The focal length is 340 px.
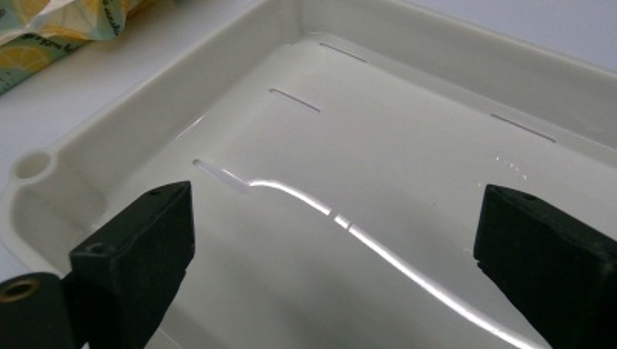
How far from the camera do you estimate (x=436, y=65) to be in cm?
20.0

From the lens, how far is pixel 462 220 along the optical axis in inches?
6.10

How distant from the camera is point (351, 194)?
0.16 metres

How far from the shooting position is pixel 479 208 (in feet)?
0.52

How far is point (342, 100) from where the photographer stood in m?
0.19

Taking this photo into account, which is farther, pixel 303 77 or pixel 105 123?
pixel 303 77

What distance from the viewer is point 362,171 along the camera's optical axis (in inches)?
6.62

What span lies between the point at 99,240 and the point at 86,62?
0.20 meters

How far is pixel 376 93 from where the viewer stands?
198mm

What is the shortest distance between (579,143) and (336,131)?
0.13m

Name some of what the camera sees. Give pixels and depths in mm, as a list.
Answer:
- bag (43, 19): 162 mm
- white plastic tray (406, 34): 197 mm

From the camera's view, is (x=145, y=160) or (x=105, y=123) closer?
(x=105, y=123)

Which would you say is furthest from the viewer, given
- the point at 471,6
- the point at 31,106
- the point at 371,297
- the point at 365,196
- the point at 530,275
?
the point at 471,6

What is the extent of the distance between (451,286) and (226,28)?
16.4 centimetres

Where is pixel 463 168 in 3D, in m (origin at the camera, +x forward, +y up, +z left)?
(0.171, 0.003, -0.079)

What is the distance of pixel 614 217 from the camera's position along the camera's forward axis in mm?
158

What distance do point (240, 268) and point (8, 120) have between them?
0.16m

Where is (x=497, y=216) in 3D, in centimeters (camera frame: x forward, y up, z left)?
(8.4, -1.0, -4.7)
